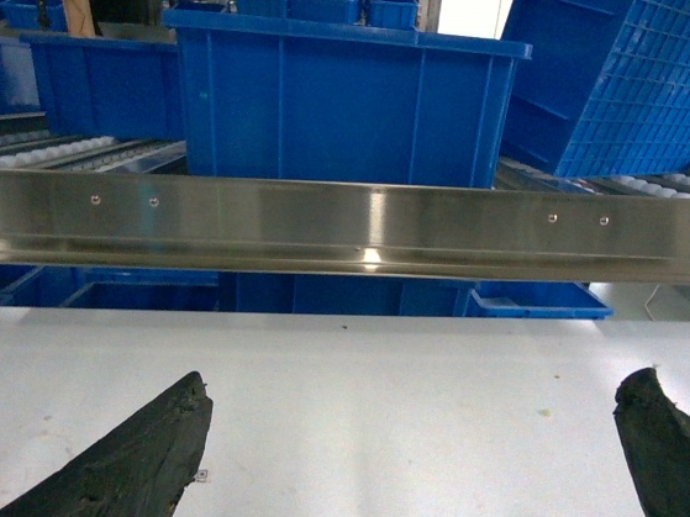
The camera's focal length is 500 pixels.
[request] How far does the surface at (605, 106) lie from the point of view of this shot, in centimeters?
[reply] Somewhere near 71.2 cm.
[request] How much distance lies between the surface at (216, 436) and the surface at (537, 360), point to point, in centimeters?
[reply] Best guess: 35.3 cm.
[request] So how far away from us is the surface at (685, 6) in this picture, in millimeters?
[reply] Looks like 653 mm.
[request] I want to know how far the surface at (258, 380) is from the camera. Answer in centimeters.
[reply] About 50.6 cm.
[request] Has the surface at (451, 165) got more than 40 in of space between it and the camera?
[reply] no
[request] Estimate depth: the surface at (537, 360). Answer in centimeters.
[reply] The camera is 54.8 cm from the surface at (537, 360).
